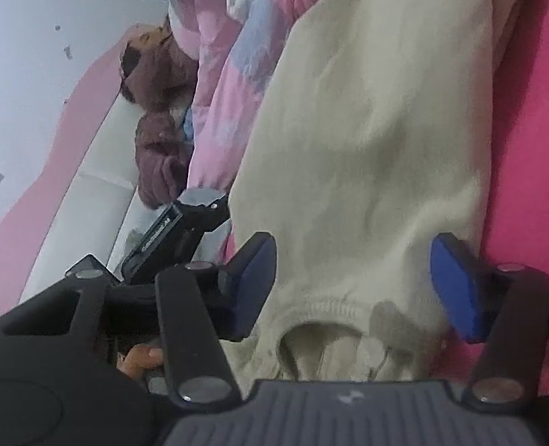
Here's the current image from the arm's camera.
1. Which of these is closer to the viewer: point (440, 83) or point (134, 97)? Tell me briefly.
Should be point (440, 83).
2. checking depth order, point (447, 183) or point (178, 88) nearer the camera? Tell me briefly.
Pretty sure it's point (447, 183).
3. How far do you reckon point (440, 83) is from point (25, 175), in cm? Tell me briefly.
That's roughly 154cm.
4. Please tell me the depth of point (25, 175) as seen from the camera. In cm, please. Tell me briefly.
Maybe 145cm.
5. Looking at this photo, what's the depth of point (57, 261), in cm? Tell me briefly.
Close to 132cm.
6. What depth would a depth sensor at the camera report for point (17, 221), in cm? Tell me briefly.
I'd say 136cm.
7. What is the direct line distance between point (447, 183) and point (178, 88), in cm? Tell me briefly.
125cm
